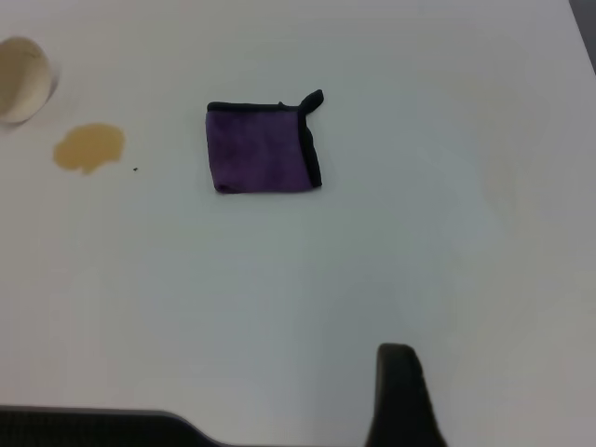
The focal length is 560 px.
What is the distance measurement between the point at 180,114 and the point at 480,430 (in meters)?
0.438

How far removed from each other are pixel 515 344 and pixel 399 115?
0.910 ft

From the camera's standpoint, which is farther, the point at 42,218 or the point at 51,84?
the point at 51,84

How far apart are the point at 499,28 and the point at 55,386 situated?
644 mm

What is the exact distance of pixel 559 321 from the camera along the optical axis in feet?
1.672

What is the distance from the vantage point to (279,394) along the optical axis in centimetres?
47.1

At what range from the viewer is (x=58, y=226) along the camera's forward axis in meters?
0.555

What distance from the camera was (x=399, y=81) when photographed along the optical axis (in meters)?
0.667

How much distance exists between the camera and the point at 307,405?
1.530 ft

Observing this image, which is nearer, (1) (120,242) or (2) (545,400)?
(2) (545,400)

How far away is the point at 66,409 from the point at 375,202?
338mm

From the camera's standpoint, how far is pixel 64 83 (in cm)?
65.7

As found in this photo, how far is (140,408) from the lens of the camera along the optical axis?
0.464 m

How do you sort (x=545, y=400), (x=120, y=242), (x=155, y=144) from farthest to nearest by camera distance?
(x=155, y=144) > (x=120, y=242) > (x=545, y=400)

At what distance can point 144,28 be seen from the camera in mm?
709

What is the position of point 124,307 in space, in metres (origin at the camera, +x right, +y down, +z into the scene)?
(-0.151, 0.071, 0.510)

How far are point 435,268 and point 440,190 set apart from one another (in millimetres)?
93

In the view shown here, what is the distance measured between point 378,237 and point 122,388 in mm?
269

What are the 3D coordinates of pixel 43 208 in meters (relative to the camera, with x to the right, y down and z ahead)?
(-0.247, -0.020, 0.566)

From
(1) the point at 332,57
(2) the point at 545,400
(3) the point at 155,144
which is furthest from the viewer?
(1) the point at 332,57

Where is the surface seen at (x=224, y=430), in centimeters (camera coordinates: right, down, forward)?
(-5.4, 16.2, 45.5)

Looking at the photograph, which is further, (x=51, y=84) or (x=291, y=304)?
(x=51, y=84)

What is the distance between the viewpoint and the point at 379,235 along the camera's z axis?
1.819ft
